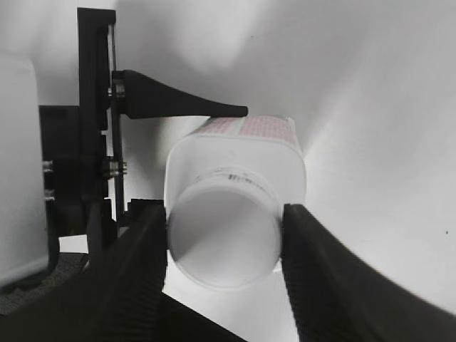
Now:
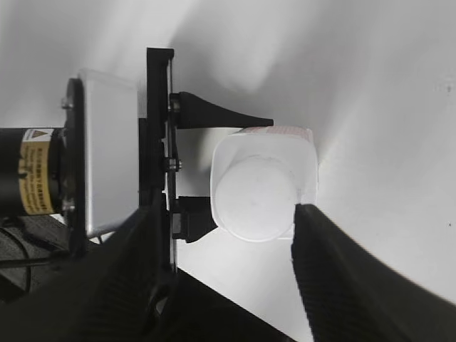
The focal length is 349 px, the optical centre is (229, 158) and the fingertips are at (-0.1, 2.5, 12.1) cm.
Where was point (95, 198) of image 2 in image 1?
out of view
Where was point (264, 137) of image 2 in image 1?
[235, 141]
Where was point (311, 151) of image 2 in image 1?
[296, 160]
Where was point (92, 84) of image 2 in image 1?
out of view
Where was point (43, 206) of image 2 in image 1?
out of view
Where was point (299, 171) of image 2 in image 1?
[281, 187]
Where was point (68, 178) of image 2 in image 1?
out of view
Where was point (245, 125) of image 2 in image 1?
[212, 114]
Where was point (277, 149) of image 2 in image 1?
[251, 161]
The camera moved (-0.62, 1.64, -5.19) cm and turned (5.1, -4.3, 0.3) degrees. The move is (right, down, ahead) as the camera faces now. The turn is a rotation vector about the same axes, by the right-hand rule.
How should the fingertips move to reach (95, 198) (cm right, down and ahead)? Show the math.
In image 1: out of view, so can't triangulate
Depth: about 15.1 cm
Right of the camera = (x - centre x) * depth / focal length = (95 - 229) * 15.1 / 349 = -5.8 cm
Down from the camera = (y - centre y) * depth / focal length = (198 - 158) * 15.1 / 349 = 1.7 cm
From the fingertips = (right, down, depth) - fingertips = (-5.8, 1.7, 15.1) - (-0.1, 2.5, 12.1) = (-5.7, -0.8, 3.0) cm
Between the fingers? no
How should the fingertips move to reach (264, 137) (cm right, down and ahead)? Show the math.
In image 1: (235, 141)
Lens distortion: small
Without the rotation = (235, 141) rotated by (-5.1, 4.3, -0.3) degrees = (261, 172)
Disparity in y = 172 - 137 = 35 px
Pixels from centre = 172 - 158 = 14 px
Depth = (focal length * move down - pixels from centre * move ahead) / disparity = (349 * 1.64 - 14 * (-5.19)) / 35 = (572.36 - (-72.66)) / 35 = 645.02 / 35 = 18.4 cm
Right of the camera = (x - centre x) * depth / focal length = (264 - 229) * 18.4 / 349 = 1.8 cm
Down from the camera = (y - centre y) * depth / focal length = (137 - 158) * 18.4 / 349 = -1.1 cm
From the fingertips = (right, down, depth) - fingertips = (1.8, -1.1, 18.4) - (-0.1, 2.5, 12.1) = (1.9, -3.6, 6.3) cm
Between the fingers? no
